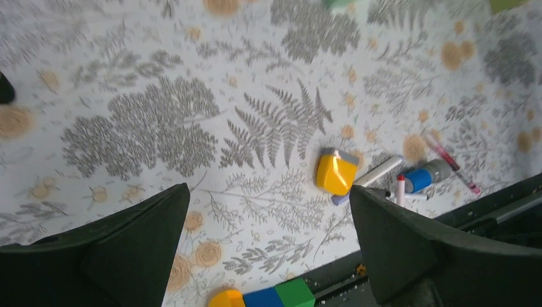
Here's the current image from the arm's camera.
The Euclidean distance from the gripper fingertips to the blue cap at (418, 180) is 0.296 meters.
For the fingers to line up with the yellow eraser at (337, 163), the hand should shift 0.080 meters right.
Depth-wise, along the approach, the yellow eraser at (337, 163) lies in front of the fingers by 0.123 meters.
